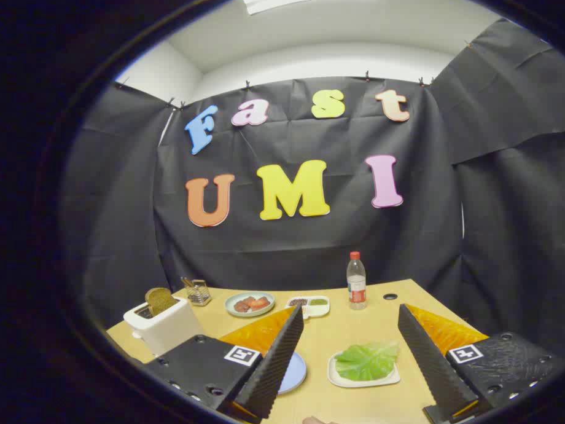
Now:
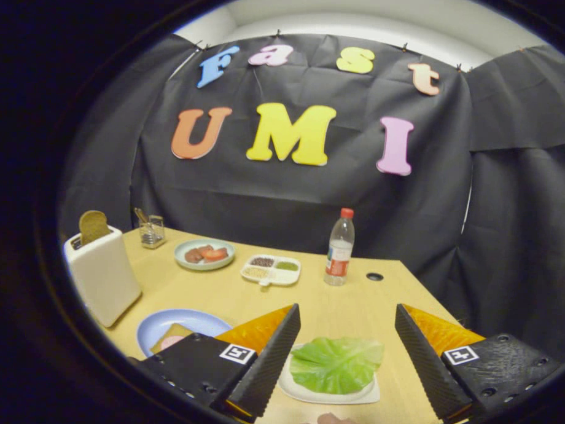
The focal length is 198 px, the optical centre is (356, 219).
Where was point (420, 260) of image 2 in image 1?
[430, 273]
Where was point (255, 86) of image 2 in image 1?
[247, 149]
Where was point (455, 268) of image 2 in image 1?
[465, 272]
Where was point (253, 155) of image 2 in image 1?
[266, 215]
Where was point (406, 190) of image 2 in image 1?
[403, 216]
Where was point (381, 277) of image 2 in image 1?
[396, 296]
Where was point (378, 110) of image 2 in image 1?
[361, 150]
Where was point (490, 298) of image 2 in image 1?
[502, 292]
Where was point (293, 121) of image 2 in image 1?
[291, 179]
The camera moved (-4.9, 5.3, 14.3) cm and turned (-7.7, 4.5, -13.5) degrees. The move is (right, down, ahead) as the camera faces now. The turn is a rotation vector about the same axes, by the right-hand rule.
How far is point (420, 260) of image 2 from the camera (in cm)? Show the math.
Match in image 1: (430, 273)
Lens distortion: too large to triangulate
Estimated depth: about 91.2 cm
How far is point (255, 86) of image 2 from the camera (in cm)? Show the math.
Match in image 1: (247, 149)
Lens distortion: too large to triangulate
Estimated depth: about 64.5 cm
